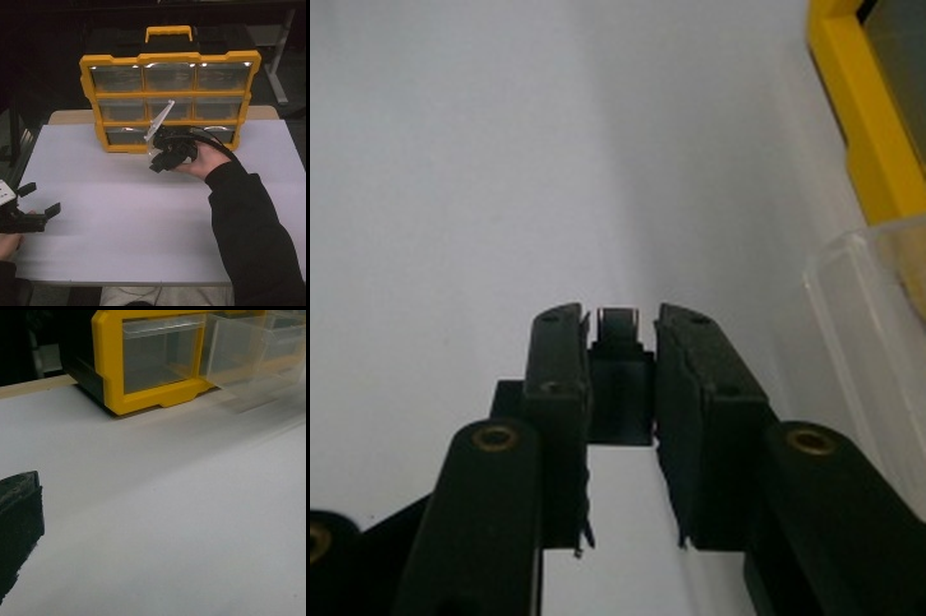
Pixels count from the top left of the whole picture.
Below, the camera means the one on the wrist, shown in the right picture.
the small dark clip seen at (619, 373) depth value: 8.8 centimeters
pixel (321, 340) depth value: 22.2 centimeters
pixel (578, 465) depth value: 7.3 centimeters
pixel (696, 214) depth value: 25.5 centimeters
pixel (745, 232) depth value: 25.5 centimeters
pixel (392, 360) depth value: 22.3 centimeters
